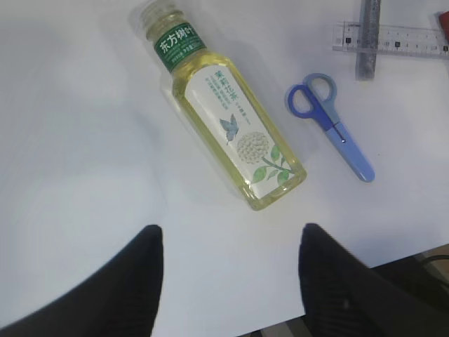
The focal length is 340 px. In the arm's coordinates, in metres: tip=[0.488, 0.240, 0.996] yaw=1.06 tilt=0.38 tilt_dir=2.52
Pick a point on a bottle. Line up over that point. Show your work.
Bottle: at (211, 90)
Where the gripper would land: (218, 191)
Gap right in the picture ≈ -0.008 m
Gap up in the picture ≈ 0.088 m
Picture right, in the arm's axes = (cos(yaw), sin(yaw)) = (cos(1.06), sin(1.06)) = (0.489, 0.872)
Picture up, in the arm's axes = (-sin(yaw), cos(yaw)) = (-0.872, 0.489)
Move = gap right × picture right + gap up × picture up = -0.008 × (0.489, 0.872) + 0.088 × (-0.872, 0.489) = (-0.081, 0.036) m
New position = tip + move = (0.488, 0.240) + (-0.081, 0.036) = (0.407, 0.276) m
Distance to move = √((-0.081)² + 0.036²) = 0.089 m
Lined up already (within 0.02 m)? 0.089 ≥ 0.02, so no
